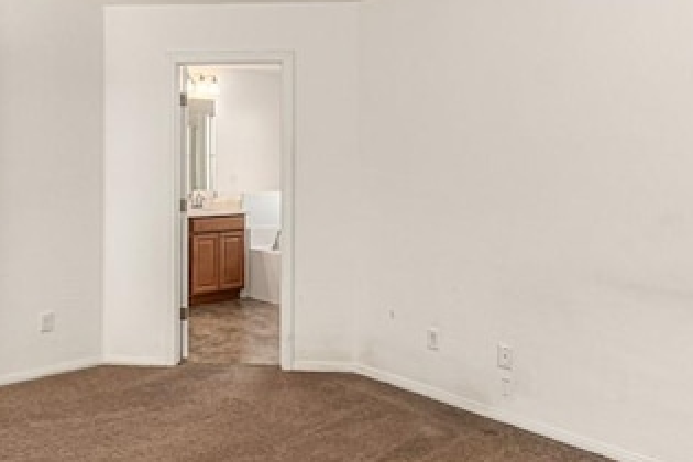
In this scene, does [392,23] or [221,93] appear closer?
[392,23]

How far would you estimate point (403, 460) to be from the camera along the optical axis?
11.1 feet

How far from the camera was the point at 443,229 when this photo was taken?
13.7 ft

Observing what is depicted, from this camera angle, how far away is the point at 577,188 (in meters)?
3.59

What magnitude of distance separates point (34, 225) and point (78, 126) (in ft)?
2.32

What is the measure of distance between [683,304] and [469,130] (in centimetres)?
136

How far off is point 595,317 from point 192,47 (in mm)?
2880

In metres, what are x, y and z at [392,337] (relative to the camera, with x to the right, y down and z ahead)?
(0.27, 0.65, 4.51)

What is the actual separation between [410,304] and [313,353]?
0.77 m

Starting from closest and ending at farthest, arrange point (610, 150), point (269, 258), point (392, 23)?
point (610, 150), point (392, 23), point (269, 258)

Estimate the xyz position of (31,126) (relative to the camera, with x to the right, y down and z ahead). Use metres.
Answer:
(-1.98, -0.66, 4.12)

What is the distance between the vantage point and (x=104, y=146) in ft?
14.8

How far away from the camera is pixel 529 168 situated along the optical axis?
3768mm

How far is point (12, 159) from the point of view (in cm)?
405

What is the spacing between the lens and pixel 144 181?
456cm

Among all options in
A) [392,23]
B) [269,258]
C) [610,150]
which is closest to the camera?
[610,150]

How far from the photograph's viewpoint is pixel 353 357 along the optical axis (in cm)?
473

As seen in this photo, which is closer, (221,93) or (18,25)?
(18,25)

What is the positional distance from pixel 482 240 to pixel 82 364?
2662 mm

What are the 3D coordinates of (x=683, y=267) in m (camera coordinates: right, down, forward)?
(1.44, 0.14, 3.27)

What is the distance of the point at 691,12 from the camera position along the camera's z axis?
313 centimetres

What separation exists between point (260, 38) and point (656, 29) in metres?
2.32
